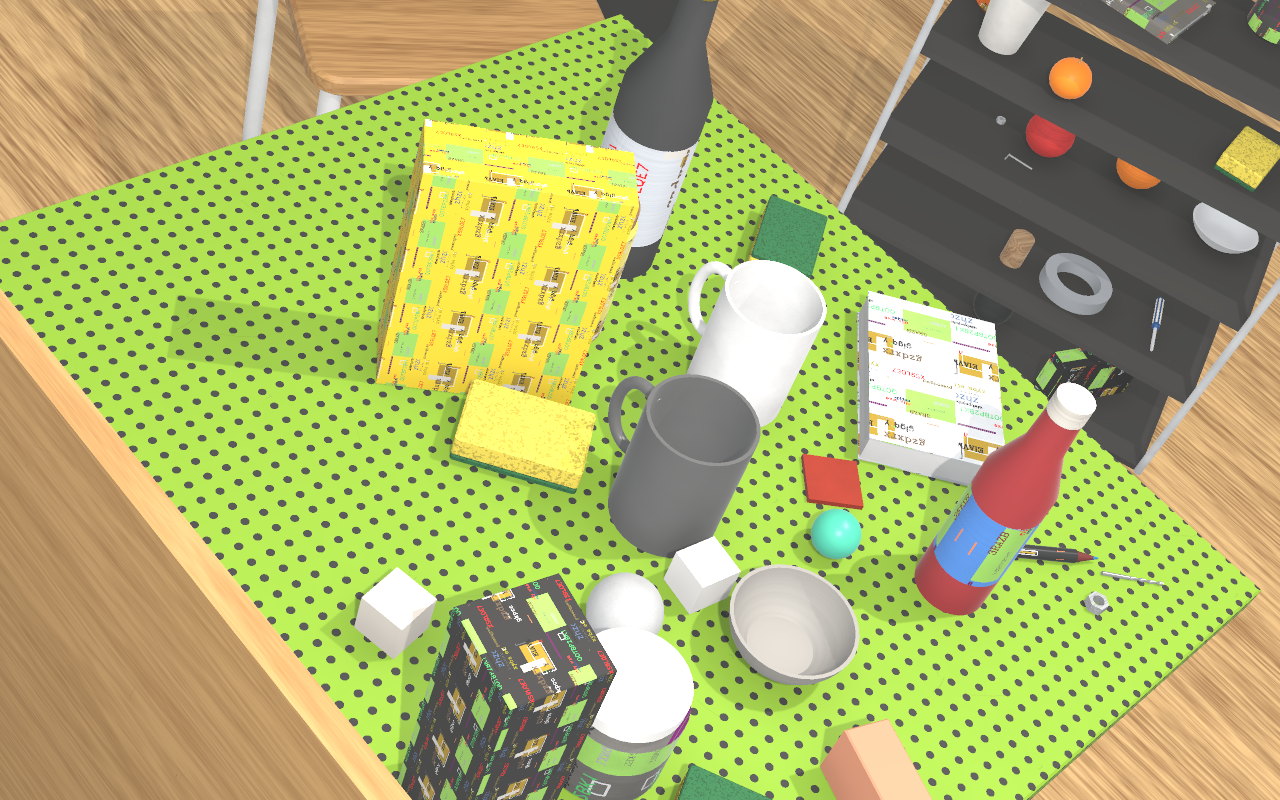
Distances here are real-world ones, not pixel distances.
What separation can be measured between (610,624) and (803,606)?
0.171 meters

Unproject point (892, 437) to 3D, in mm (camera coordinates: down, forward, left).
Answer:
(31, 1424, -211)

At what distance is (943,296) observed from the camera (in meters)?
2.898

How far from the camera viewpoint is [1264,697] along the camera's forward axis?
2506mm

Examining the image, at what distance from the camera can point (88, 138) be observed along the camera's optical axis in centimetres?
262.4

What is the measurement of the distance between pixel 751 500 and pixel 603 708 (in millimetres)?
323

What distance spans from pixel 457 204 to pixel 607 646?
332mm

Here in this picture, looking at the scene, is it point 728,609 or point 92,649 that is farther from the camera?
point 728,609

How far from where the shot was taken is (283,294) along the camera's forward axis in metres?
1.389

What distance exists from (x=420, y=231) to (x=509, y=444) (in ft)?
0.605

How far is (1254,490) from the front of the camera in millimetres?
2797

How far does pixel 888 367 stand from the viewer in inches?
58.24

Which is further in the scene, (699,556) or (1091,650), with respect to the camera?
(1091,650)

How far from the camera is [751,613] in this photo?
1.289m

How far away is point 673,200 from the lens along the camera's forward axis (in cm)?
145.9

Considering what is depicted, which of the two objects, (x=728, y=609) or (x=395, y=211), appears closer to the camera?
(x=728, y=609)

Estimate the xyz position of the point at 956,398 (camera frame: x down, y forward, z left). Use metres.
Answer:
(-0.001, 1.476, -0.274)
